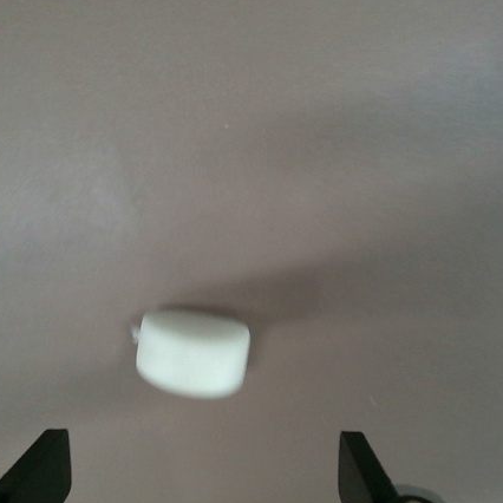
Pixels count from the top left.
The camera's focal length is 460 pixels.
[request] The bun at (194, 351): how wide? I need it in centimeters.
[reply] 6.5 cm
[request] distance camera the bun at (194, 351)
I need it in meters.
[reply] 0.241 m
